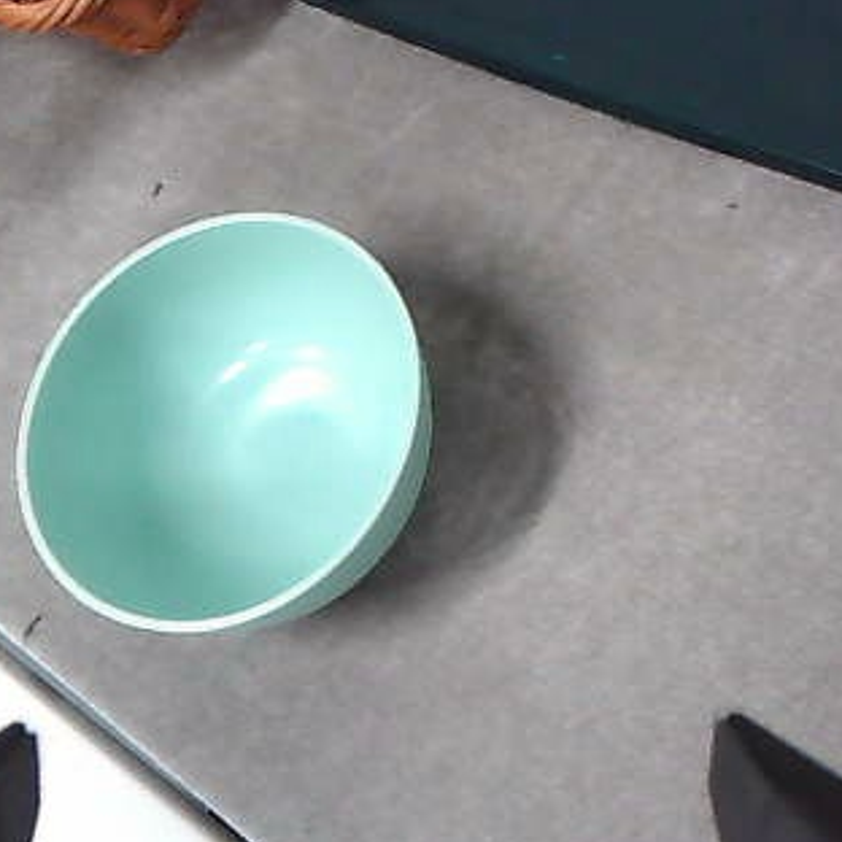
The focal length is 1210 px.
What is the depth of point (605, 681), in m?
0.32
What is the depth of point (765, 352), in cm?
33.2
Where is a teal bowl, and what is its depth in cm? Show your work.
Location: (225, 441)
Opposite edges: (223, 217), (223, 627)
Span in the image = 627 - 217 = 410 px
Physical span: about 11.7 cm
Depth = focal length * physical span / span in the image = 1210 * 11.7 / 410 = 34.5 cm
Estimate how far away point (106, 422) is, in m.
0.36
